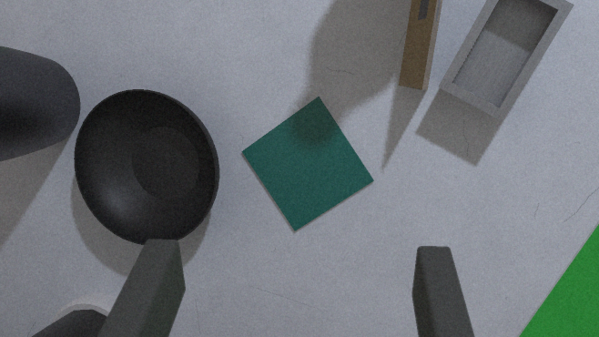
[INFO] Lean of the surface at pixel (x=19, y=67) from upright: 3°
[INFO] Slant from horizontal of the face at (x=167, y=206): 30°
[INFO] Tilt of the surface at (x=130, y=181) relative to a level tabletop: 30°
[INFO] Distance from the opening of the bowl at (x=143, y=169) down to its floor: 1.3 inches
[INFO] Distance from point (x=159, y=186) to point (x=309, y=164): 5.2 inches
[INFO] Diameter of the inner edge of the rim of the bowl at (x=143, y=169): 4.7 inches
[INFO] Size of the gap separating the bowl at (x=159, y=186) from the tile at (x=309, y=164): 0.9 inches
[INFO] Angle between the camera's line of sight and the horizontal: 72°
